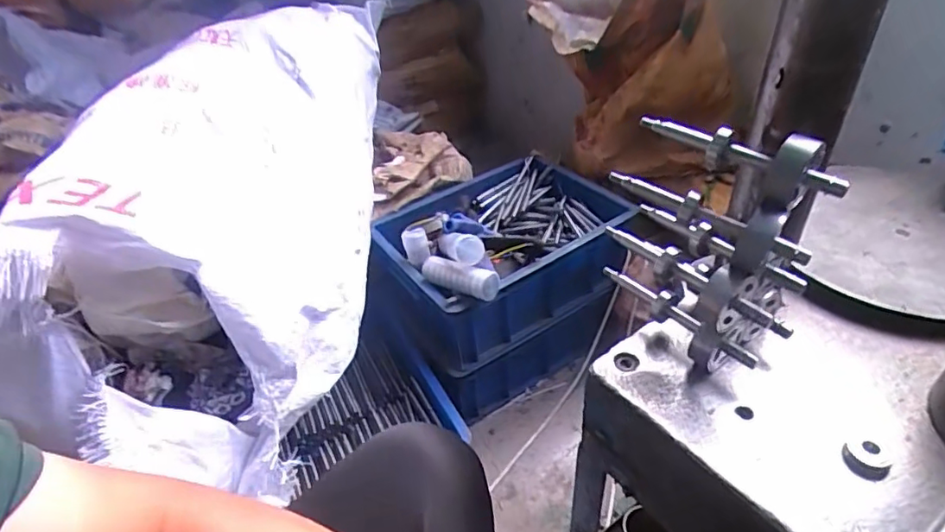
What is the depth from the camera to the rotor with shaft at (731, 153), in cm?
43.4
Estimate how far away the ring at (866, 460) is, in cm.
40.9
